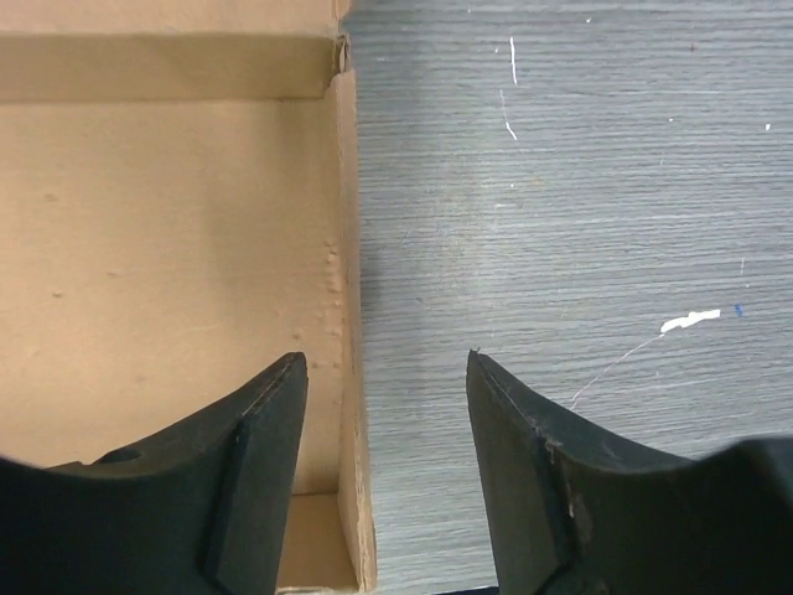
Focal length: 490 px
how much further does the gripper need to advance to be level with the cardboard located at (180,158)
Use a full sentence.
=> The forward distance from the fingertips along the gripper's pointing direction to the cardboard is 0.080 m.
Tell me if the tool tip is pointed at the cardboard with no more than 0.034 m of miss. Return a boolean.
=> false
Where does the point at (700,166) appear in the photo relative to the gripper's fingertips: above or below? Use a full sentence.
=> In the photo, the point at (700,166) is above the gripper's fingertips.
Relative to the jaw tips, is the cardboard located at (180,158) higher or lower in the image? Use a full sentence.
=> The cardboard located at (180,158) is higher in the image.
